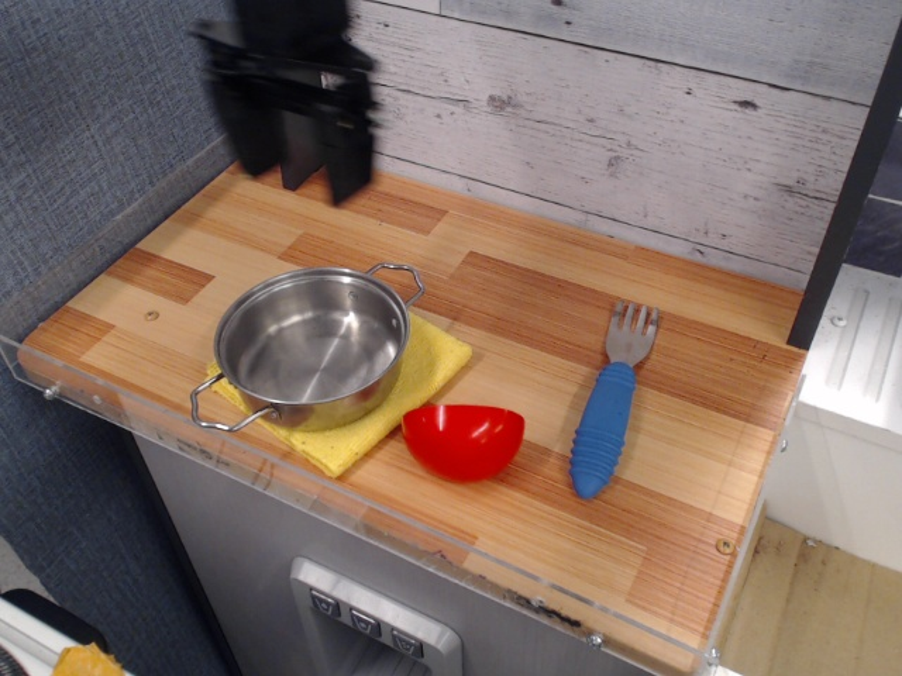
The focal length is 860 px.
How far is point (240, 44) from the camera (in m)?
0.374
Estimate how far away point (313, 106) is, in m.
0.372
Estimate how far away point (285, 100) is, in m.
0.381
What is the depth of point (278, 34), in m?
0.349
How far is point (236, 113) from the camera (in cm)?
39.6
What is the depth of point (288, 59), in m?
0.356
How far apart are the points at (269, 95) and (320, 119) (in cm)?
4.1
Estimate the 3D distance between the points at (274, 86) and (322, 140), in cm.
3.9
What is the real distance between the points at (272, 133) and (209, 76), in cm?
4.1
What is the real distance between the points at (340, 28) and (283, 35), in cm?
3.4
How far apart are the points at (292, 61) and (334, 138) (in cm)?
3.6
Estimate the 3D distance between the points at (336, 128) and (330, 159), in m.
0.018
